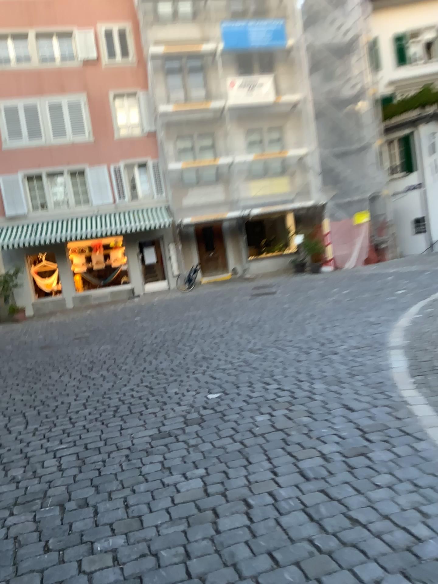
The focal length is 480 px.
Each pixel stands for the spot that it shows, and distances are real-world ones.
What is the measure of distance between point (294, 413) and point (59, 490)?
1786 mm

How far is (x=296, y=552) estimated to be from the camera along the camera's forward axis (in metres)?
2.10

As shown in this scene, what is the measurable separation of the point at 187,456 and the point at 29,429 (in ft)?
5.55

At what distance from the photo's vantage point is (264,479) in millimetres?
2779

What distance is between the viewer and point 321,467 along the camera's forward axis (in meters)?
2.83

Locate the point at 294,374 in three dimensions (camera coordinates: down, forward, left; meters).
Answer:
(0.88, 4.84, -0.76)

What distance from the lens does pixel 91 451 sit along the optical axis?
3.50 metres

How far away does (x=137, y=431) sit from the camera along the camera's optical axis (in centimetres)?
380

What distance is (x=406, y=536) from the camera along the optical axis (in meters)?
2.12

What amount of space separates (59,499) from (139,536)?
718mm

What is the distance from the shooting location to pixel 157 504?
8.72 feet

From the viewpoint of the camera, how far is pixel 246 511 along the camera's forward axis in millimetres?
2471

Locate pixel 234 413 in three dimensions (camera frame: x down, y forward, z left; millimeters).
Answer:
(1040, 3959, -139)

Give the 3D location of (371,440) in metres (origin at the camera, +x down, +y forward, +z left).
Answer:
(1.00, 3.12, -0.99)

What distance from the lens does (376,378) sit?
439cm
